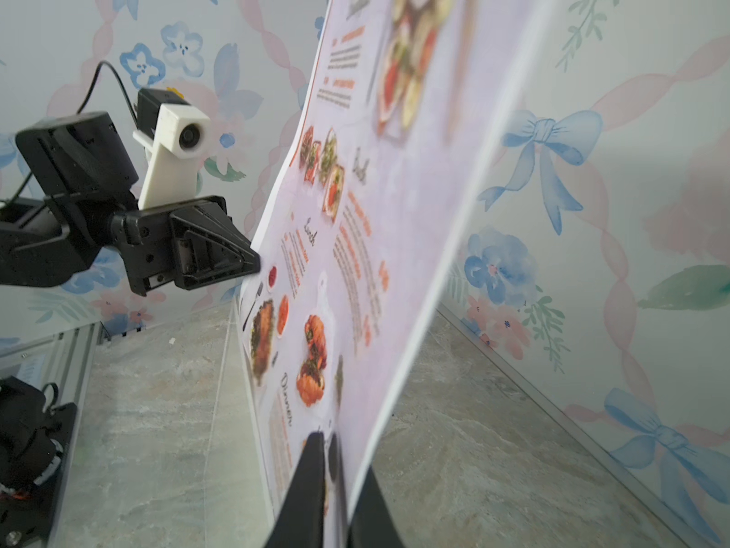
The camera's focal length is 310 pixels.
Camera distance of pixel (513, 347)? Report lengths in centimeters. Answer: 61.2 centimeters
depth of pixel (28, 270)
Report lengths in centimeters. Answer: 25.8 centimeters
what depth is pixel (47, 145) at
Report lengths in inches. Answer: 8.7 inches
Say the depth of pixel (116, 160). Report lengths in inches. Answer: 9.9 inches
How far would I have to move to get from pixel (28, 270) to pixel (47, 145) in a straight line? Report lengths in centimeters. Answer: 11.5 centimeters
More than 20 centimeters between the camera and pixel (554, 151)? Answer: yep
